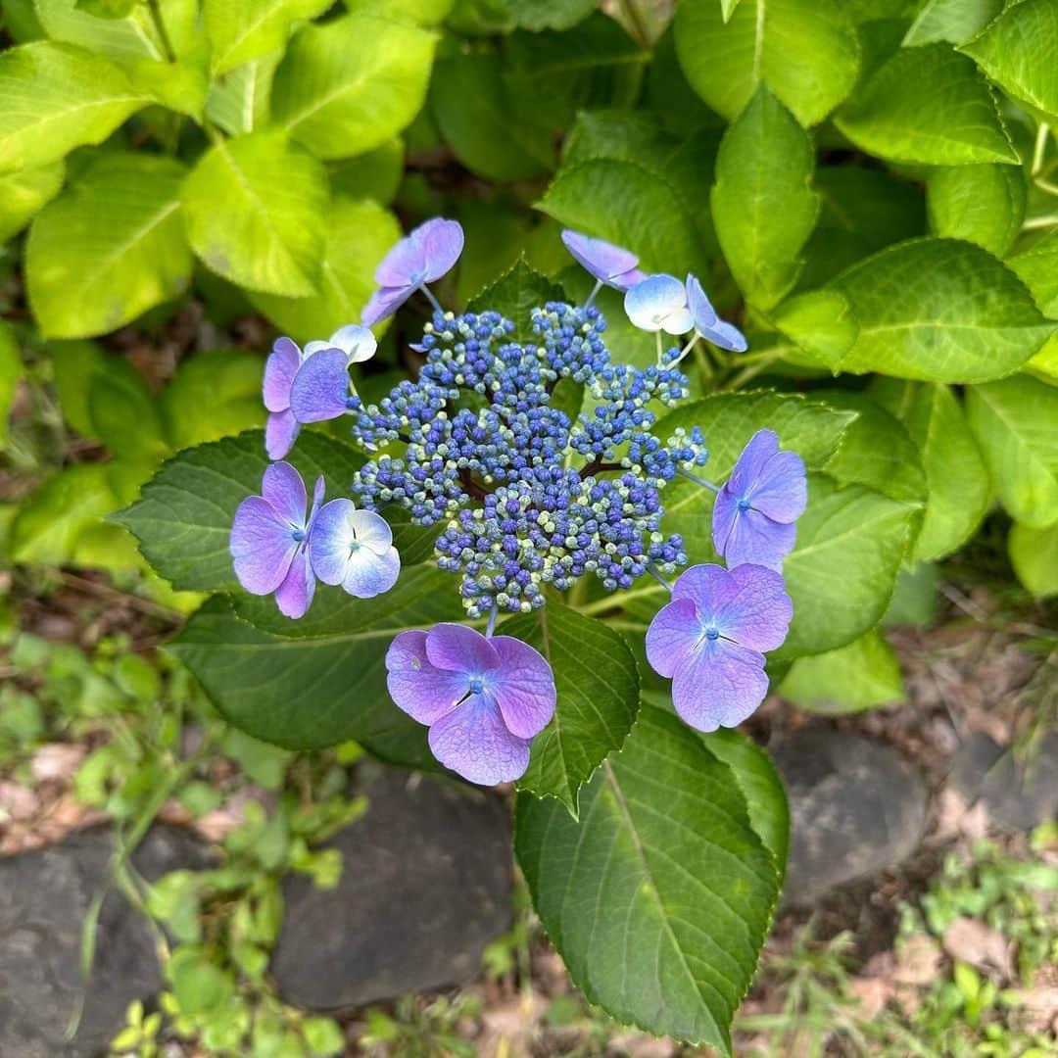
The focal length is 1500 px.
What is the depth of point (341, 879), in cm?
55.4
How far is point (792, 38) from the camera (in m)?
0.387
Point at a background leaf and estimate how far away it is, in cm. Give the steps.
Pixel: (315, 664)
Endpoints: (192, 671), (461, 613)
Span in the image = sqrt((461 - 192)**2 + (671 - 613)**2) = 275 px
Real span ~ 7.2 cm
Distance = focal length * real span / span in the image = 1500 * 7.2 / 275 = 39.3 cm
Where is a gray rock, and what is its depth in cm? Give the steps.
Pixel: (399, 898)
Endpoints: (293, 1004), (499, 801)
Span in the image = sqrt((499 - 293)**2 + (1004 - 801)**2) = 289 px
Real span ~ 10.7 cm
Distance = focal length * real span / span in the image = 1500 * 10.7 / 289 = 55.5 cm
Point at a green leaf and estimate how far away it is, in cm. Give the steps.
Pixel: (653, 884)
Endpoints: (645, 705), (686, 1039)
Span in the image = sqrt((686 - 645)**2 + (1039 - 705)**2) = 337 px
Real span ~ 8.5 cm
Distance = focal length * real span / span in the image = 1500 * 8.5 / 337 = 37.8 cm
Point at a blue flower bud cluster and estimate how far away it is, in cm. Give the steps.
Pixel: (528, 455)
Endpoints: (362, 408), (680, 541)
Span in the image = sqrt((680 - 362)**2 + (541 - 408)**2) = 345 px
Real span ~ 7.7 cm
Distance = focal length * real span / span in the image = 1500 * 7.7 / 345 = 33.5 cm
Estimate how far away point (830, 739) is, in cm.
58.6
